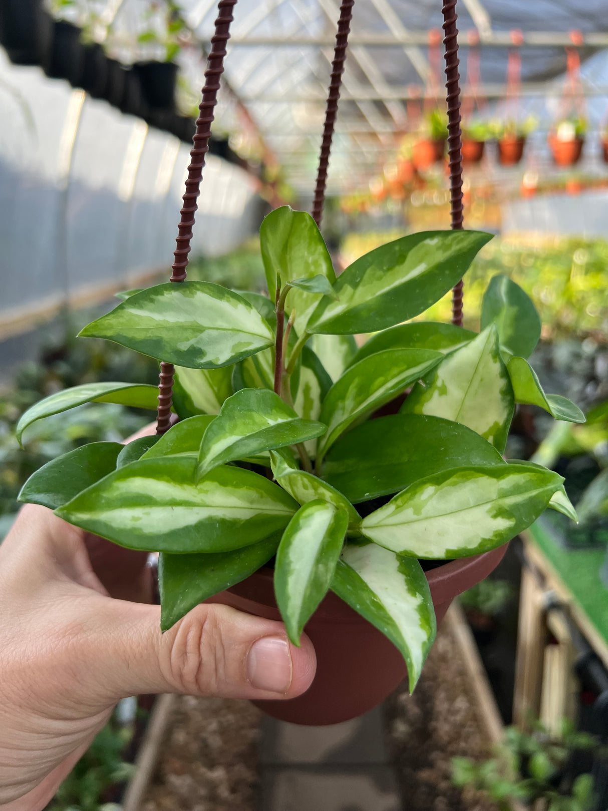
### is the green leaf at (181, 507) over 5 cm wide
No

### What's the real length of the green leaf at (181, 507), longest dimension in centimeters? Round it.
Maybe 7 cm.

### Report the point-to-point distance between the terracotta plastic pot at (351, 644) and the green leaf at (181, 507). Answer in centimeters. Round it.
Best guess: 8 cm.

